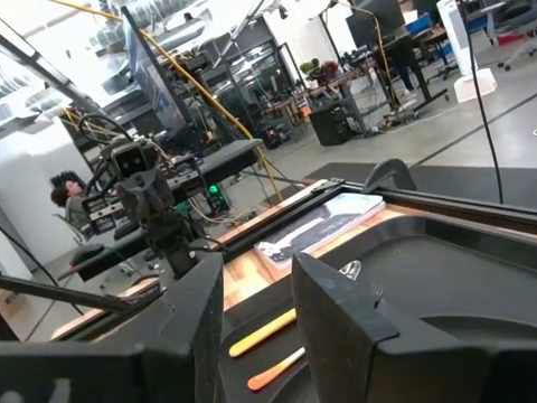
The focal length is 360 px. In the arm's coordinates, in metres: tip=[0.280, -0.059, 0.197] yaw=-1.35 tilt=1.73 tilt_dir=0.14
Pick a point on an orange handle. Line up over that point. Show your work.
Orange handle: pixel (266, 376)
Going straight down, the gripper lands: below the image
Gap right in the image ≈ -0.064 m
Gap up in the image ≈ 0.231 m
Image right, in the arm's axes = (cos(yaw), sin(yaw)) = (cos(-1.35), sin(-1.35)) = (0.219, -0.976)
Image up, in the arm's axes = (-sin(yaw), cos(yaw)) = (0.976, 0.219)
Move = gap right × image right + gap up × image up = -0.064 × (0.219, -0.976) + 0.231 × (0.976, 0.219) = (0.211, 0.113) m
Target = tip + move = (0.280, -0.059) + (0.211, 0.113) = (0.491, 0.054) m
Length of the move = √(0.211² + 0.113²) = 0.239 m
Lined up to begin with (within 0.02 m)? 0.239 ≥ 0.02, so no
